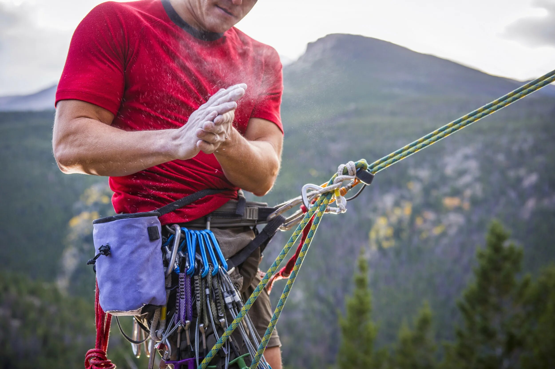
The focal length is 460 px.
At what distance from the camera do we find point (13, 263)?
40.3 m

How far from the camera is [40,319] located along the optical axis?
115ft

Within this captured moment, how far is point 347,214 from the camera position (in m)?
40.8

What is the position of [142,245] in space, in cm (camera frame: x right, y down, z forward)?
(-49, 22, 168)

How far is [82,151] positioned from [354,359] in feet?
79.8

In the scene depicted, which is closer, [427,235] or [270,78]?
[270,78]

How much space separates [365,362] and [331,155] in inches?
878

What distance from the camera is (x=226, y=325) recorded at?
179 cm

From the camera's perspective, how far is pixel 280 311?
1.75m

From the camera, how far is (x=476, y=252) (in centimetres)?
2430

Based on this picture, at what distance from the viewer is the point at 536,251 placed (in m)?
32.7

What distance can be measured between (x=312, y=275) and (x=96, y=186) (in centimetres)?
2326

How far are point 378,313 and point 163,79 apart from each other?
3546cm

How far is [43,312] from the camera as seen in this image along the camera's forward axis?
35.6 metres

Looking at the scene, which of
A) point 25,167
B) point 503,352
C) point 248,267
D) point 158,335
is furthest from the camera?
point 25,167

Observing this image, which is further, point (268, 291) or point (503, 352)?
point (503, 352)

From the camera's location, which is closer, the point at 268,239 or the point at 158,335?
the point at 158,335

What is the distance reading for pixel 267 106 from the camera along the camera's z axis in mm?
2256

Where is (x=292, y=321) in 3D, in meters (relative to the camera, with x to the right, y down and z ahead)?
(1.18, 10.50, 35.44)

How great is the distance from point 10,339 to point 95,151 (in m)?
38.1

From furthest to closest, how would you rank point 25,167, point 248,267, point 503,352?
point 25,167, point 503,352, point 248,267

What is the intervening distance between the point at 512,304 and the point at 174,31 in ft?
77.3

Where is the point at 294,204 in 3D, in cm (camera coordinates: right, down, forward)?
(8, 9, 216)
